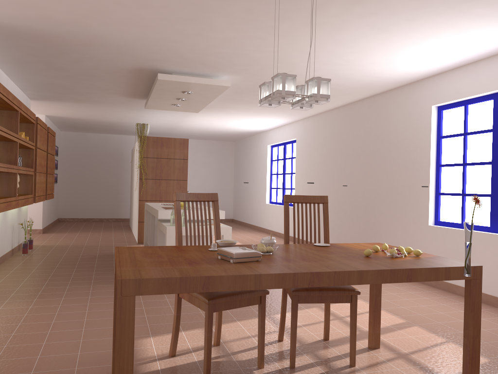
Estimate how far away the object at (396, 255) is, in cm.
242.6
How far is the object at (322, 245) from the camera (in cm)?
283.0
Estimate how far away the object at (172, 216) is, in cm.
492.7
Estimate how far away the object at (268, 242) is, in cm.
256.8
